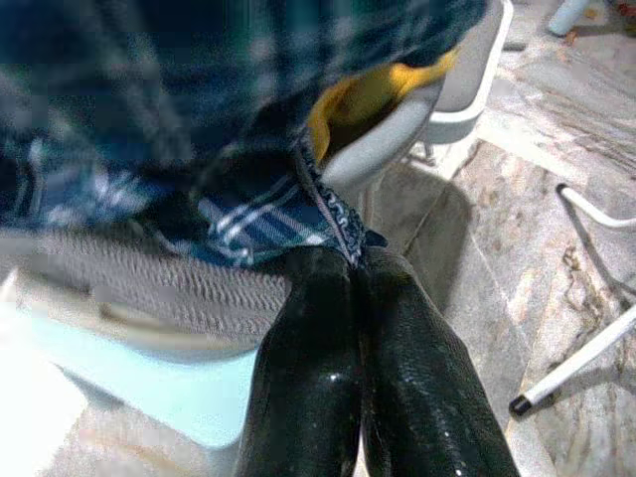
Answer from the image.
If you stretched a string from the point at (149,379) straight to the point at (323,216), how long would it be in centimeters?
approx. 36.3 cm
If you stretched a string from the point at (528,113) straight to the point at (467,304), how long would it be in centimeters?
approx. 68.9 cm
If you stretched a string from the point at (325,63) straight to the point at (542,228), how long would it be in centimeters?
approx. 99.1 cm
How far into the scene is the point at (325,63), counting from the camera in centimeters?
approx. 9.1 cm
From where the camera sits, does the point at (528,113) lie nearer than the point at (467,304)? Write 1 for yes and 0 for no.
0
